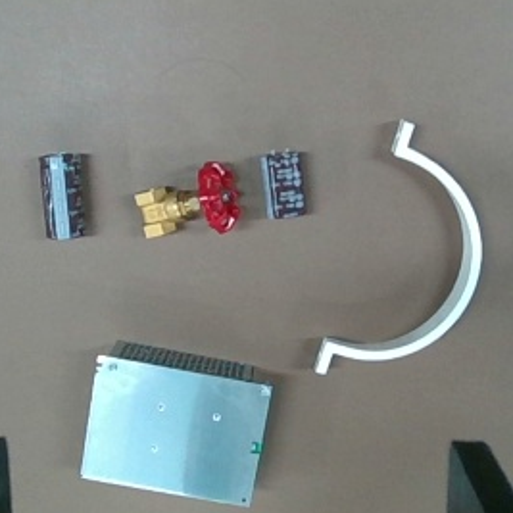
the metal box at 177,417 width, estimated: 129 mm
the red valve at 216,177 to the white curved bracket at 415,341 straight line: 191 mm
